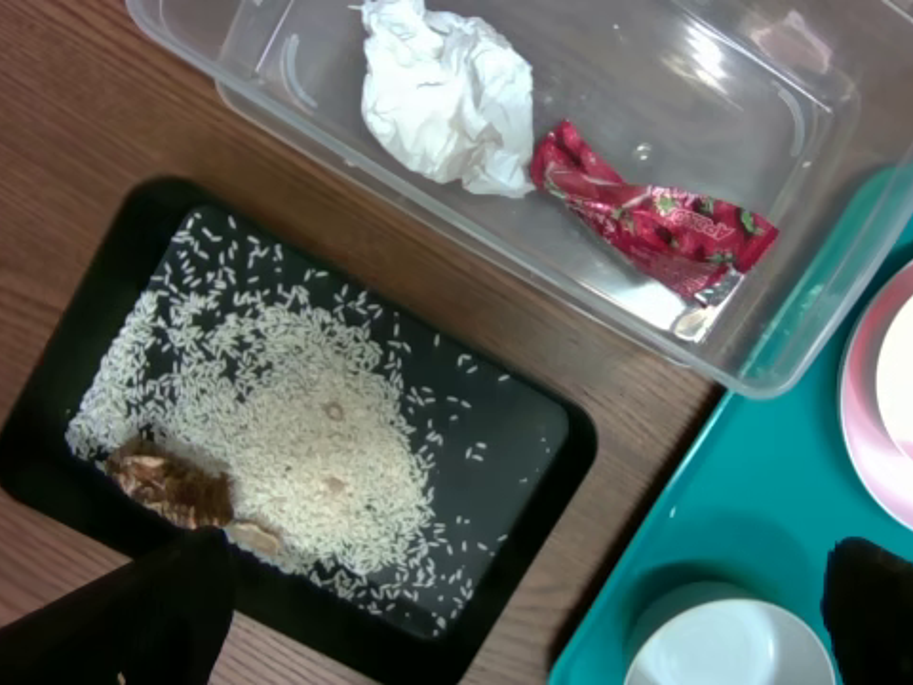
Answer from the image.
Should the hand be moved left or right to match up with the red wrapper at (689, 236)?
Right
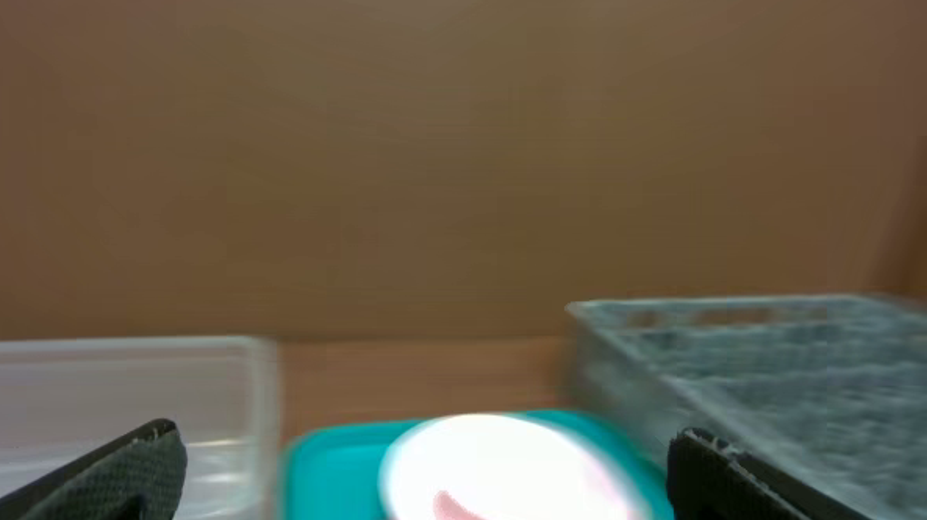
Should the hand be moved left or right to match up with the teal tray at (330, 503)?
Left
